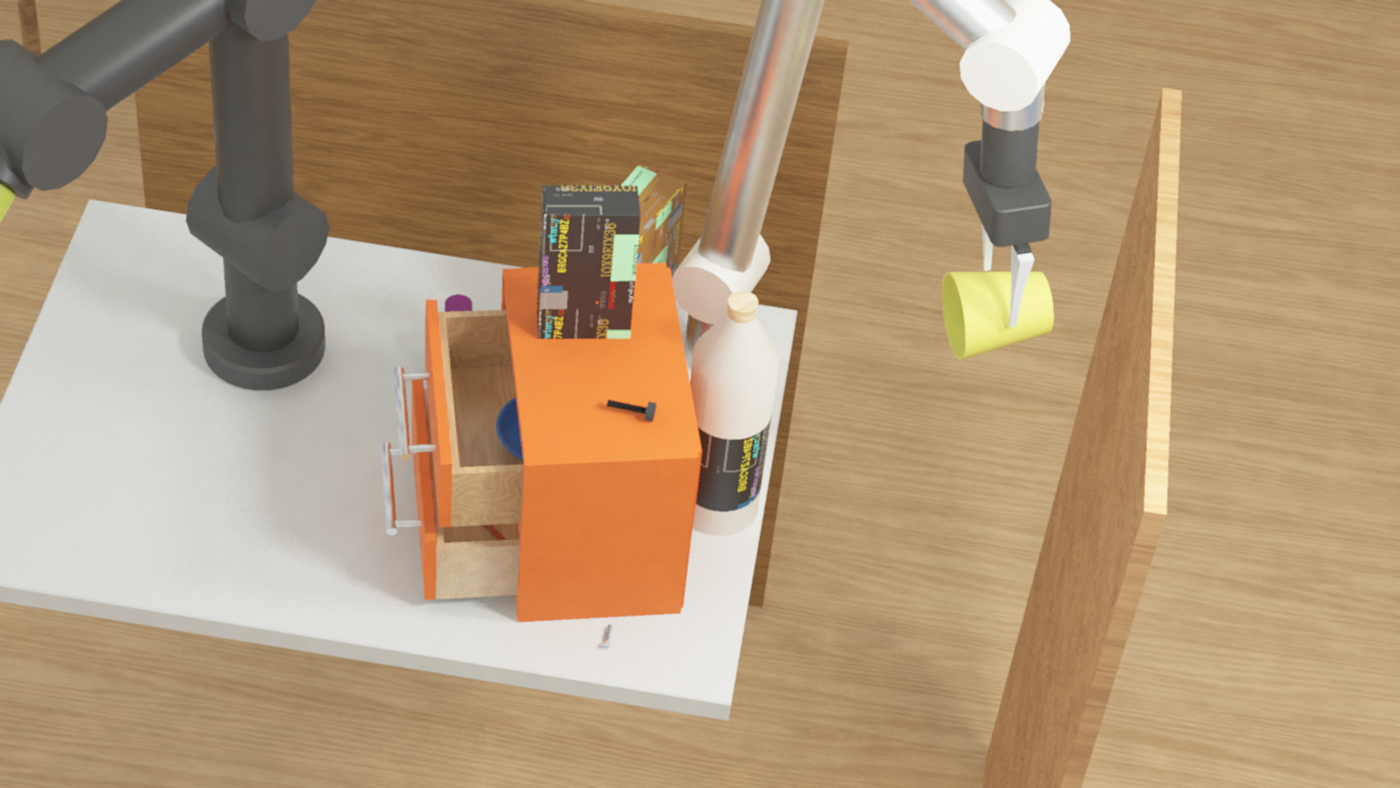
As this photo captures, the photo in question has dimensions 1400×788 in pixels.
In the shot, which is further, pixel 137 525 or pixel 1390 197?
pixel 1390 197

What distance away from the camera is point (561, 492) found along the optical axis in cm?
270.8

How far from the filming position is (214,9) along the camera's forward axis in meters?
2.648

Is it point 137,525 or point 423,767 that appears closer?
point 137,525

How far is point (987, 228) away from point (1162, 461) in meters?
0.317

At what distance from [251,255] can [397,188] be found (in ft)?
1.886

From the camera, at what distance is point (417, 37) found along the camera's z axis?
128.42 inches

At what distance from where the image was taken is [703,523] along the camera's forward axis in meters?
2.940

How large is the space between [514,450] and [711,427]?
0.664ft

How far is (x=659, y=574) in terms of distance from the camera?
2823 millimetres

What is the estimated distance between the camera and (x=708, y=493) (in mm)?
2904

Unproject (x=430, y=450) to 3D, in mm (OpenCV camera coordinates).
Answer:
(-269, 56, 2761)

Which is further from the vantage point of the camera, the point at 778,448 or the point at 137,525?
the point at 778,448

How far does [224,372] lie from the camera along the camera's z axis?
303.0 cm

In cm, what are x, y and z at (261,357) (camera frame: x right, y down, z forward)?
(-47.9, -4.0, 302.7)

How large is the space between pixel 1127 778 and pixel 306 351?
4.540 ft

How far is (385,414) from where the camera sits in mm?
3032
